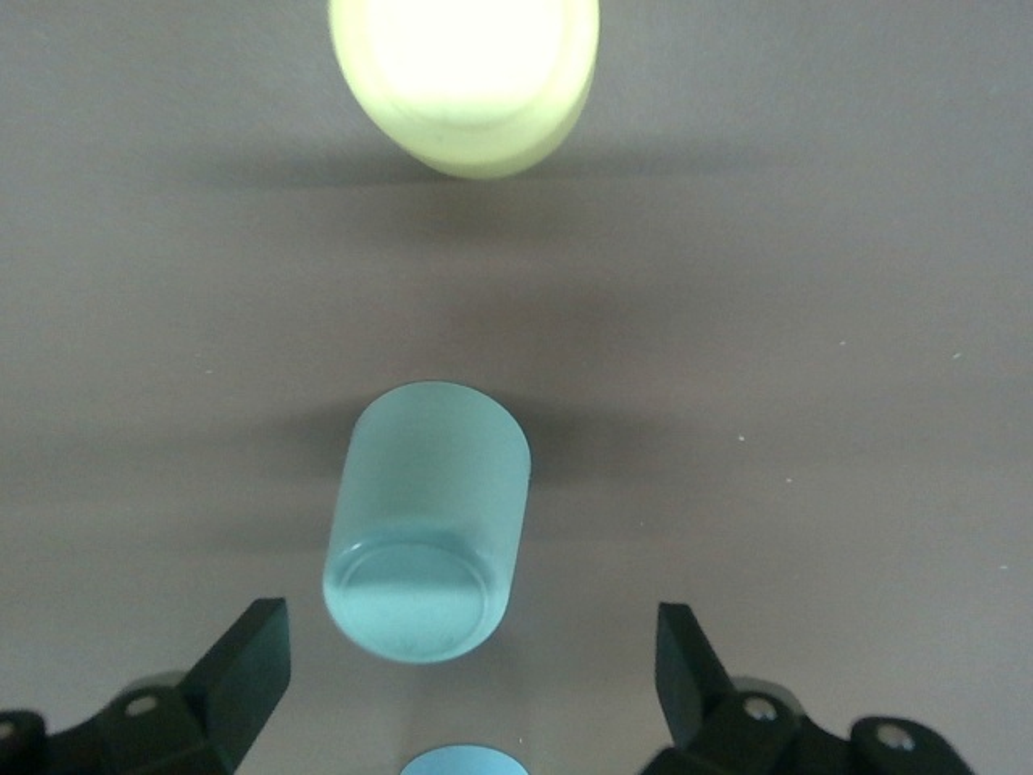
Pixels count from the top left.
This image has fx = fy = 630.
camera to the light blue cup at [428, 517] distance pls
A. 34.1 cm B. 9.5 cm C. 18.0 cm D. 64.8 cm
C
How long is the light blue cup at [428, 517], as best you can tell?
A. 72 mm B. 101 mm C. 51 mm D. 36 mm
B
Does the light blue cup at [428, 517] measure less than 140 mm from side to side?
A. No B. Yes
B
